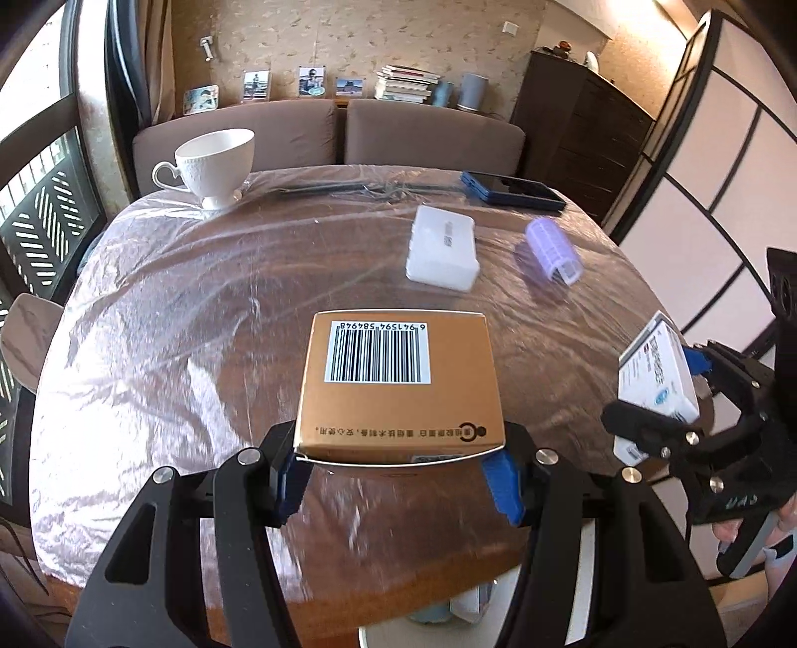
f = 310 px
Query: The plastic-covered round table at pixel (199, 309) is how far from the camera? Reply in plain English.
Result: The distance from the camera to the plastic-covered round table is 18.5 cm.
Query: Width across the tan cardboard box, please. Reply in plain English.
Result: The breadth of the tan cardboard box is about 5.2 cm.
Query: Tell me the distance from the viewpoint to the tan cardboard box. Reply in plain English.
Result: The scene depth at the tan cardboard box is 7.6 cm.
